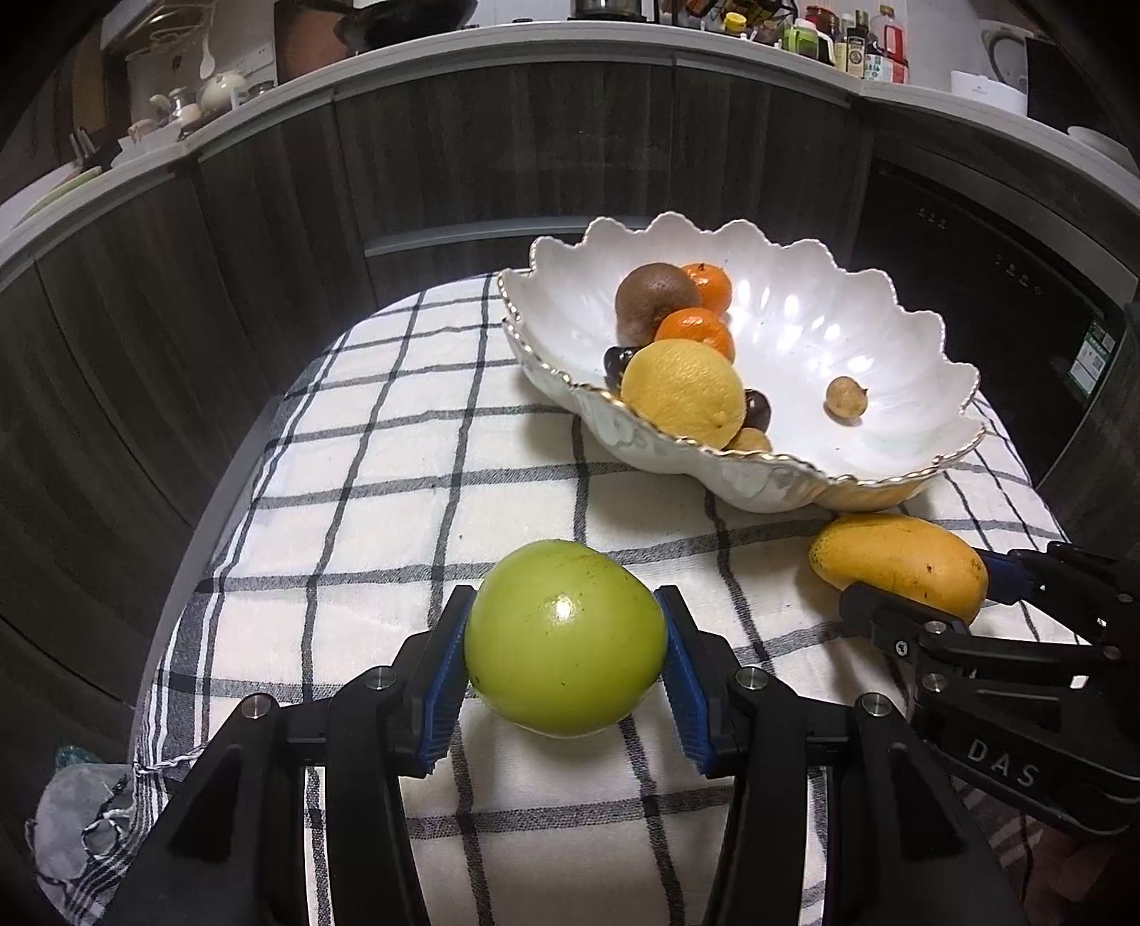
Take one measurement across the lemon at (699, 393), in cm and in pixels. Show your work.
Physical size ≈ 5.5 cm
Edge pixels: (628, 365), (745, 412)
Size in the image = sqrt((745 - 628)^2 + (412 - 365)^2) = 126 px
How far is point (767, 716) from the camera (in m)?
0.064
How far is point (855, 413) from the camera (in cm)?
21.4
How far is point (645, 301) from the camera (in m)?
0.241
